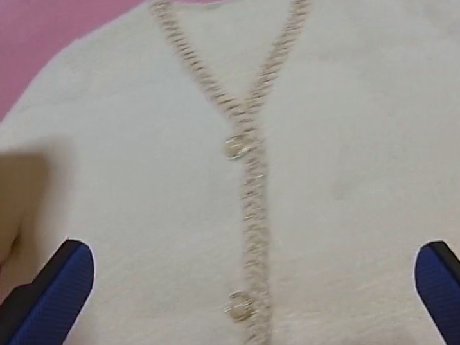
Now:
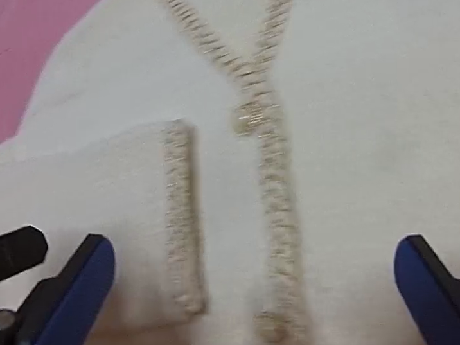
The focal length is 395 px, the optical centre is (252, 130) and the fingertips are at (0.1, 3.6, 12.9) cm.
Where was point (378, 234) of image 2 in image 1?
[330, 242]
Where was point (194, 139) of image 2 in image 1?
[187, 156]
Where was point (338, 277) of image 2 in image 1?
[297, 271]
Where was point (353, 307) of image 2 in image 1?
[307, 294]
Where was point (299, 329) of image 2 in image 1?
[263, 308]
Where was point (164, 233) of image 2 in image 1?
[150, 225]
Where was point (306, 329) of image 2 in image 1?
[269, 308]
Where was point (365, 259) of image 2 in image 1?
[320, 259]
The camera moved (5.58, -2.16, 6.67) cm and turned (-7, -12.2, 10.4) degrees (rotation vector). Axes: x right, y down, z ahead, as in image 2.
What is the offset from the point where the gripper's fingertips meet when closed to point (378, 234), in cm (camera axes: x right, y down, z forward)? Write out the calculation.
In image 1: (330, 242)
Lens distortion: significant, but it mostly cancels in the depth
Corrected for the turn = (330, 242) rotated by (7, 12.2, -10.4) degrees = (435, 173)
Disparity in y = 173 - 234 = -61 px
Pixels from centre = 173 - 130 = 43 px
Depth = (focal length × move down - pixels from centre × move ahead) / disparity = (395 × (-2.16) - 43 × 6.67) / (-61) = (-853.2 - 286.81) / (-61) = -1140.01 / (-61) = 18.7 cm
Right of the camera ≈ 6.3 cm
Down from the camera ≈ 5.3 cm
Offset = (right, down, depth) - fingertips = (6.3, 5.3, 18.7) - (0.1, 3.6, 12.9) = (6.2, 1.7, 5.8) cm
If I closed now, would that point be between the fingertips? no
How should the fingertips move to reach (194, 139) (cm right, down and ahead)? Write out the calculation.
In image 1: (187, 156)
Lens distortion: small
Corrected for the turn = (187, 156) rotated by (7, 12.2, -10.4) degrees = (273, 111)
Disparity in x = 273 - 194 = 79 px
Pixels from centre = 273 - 252 = 21 px
Depth = (focal length × move right - pixels from centre × move ahead) / disparity = (395 × 5.58 - 21 × 6.67) / 79 = (2204.1 - 140.07) / 79 = 2064.03 / 79 = 26.1 cm
Right of the camera = (x - centre x) × depth / focal length = (194 - 252) × 26.1 / 395 = -3.8 cm
Down from the camera = (y - centre y) × depth / focal length = (139 - 130) × 26.1 / 395 = 0.6 cm
Offset = (right, down, depth) - fingertips = (-3.8, 0.6, 26.1) - (0.1, 3.6, 12.9) = (-3.9, -3.0, 13.2) cm
If I closed now, would that point be between the fingertips? no
